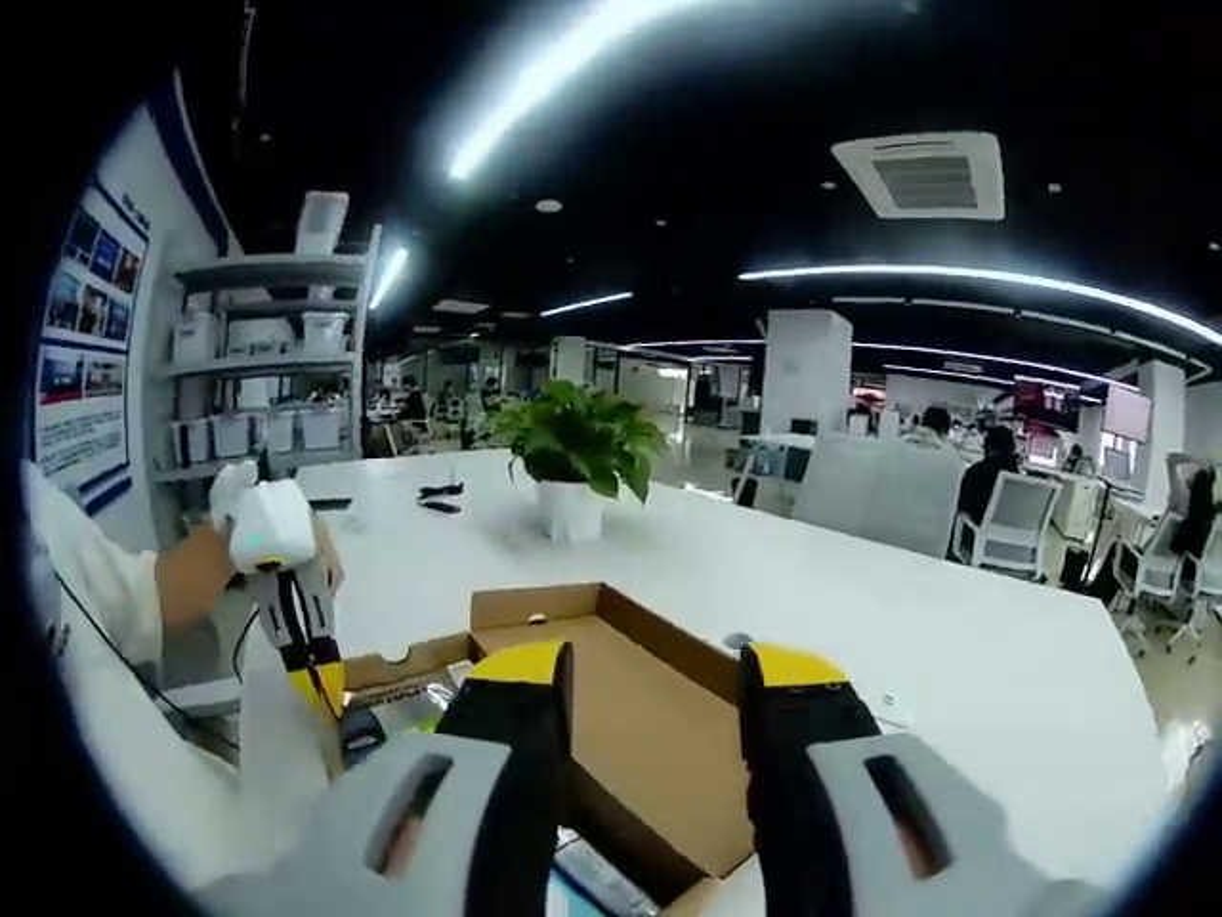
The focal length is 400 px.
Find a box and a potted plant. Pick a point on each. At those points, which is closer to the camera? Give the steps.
Box: at (659, 774), depth ≈ 19.7 cm
Potted plant: at (579, 440), depth ≈ 74.3 cm
Depths: 19.7 < 74.3
Closer: box
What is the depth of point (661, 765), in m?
0.207
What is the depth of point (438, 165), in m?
1.898
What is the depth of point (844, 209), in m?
2.172
